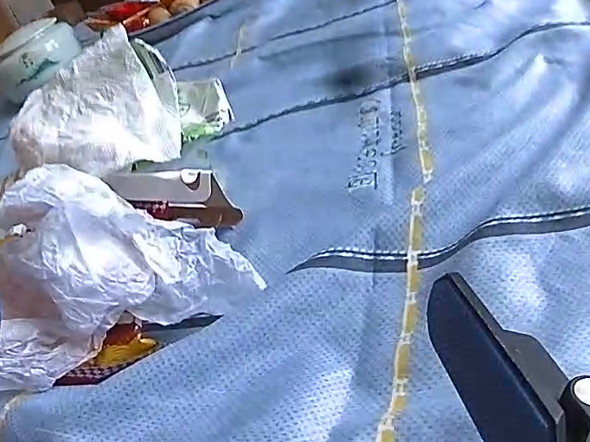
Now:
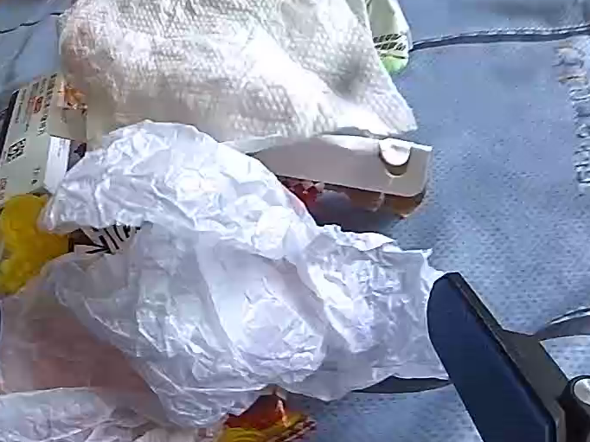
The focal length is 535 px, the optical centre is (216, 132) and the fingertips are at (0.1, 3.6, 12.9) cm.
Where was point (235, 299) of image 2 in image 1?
[92, 246]
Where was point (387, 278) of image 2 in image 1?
[188, 245]
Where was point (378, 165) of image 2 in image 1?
[182, 186]
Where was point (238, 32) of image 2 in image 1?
[101, 120]
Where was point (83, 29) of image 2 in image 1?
[22, 128]
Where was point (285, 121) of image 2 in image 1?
[113, 160]
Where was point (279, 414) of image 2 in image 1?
[136, 334]
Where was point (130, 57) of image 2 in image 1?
[46, 141]
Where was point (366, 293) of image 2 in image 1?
[175, 254]
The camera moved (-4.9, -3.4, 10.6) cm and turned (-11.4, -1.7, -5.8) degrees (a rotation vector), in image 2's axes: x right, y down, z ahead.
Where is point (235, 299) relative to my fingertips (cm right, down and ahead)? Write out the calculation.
In image 1: (92, 246)
Lens distortion: small
With the camera's turn undone = (92, 246) rotated by (11.4, 1.7, 5.8) degrees = (106, 126)
Shift in y = 126 − 299 = -173 px
Pixels from centre = 126 − 132 = -6 px
Depth = (focal length × move down − pixels from centre × move ahead) / shift = (535 × (-3.4) − (-6) × 10.6) / (-173) = (-1819 − (-63.6)) / (-173) = -1755.4 / (-173) = 10.1 cm
Right of the camera = (x − centre x) × depth / focal length = (235 − 216) × 10.1 / 535 = 0.4 cm
Down from the camera = (y − centre y) × depth / focal length = (299 − 132) × 10.1 / 535 = 3.2 cm
From the fingertips = (right, down, depth) − fingertips = (0.4, 3.2, 10.1) − (0.1, 3.6, 12.9) = (0.3, -0.4, -2.8) cm
Between the fingers? maybe
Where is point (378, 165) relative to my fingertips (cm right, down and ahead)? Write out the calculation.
In image 1: (182, 186)
Lens distortion: small
With the camera's turn undone = (182, 186) rotated by (11.4, 1.7, 5.8) degrees = (198, 76)
Shift in x = 198 − 378 = -180 px
Pixels from centre = 198 − 216 = -18 px
Depth = (focal length × move right − pixels from centre × move ahead) / shift = (535 × (-4.9) − (-18) × 10.6) / (-180) = (-2621.5 − (-190.8)) / (-180) = -2430.7 / (-180) = 13.5 cm
Right of the camera = (x − centre x) × depth / focal length = (378 − 216) × 13.5 / 535 = 4.1 cm
Down from the camera = (y − centre y) × depth / focal length = (165 − 132) × 13.5 / 535 = 0.8 cm
From the fingertips = (right, down, depth) − fingertips = (4.1, 0.8, 13.5) − (0.1, 3.6, 12.9) = (4.0, -2.8, 0.6) cm
Between the fingers? no
